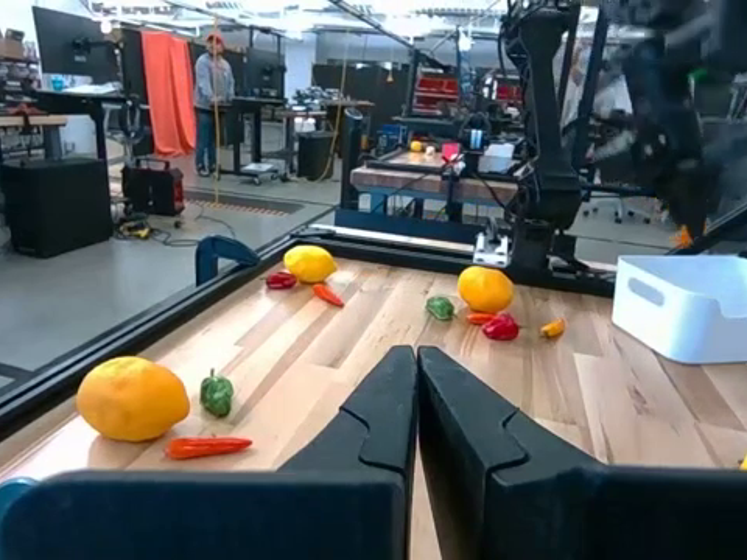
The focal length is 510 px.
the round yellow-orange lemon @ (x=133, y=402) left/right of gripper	left
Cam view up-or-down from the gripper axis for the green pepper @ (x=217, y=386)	down
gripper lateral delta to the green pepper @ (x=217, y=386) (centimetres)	left by 13.4
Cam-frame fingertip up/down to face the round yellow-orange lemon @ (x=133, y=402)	down
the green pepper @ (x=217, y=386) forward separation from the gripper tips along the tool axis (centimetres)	24.9
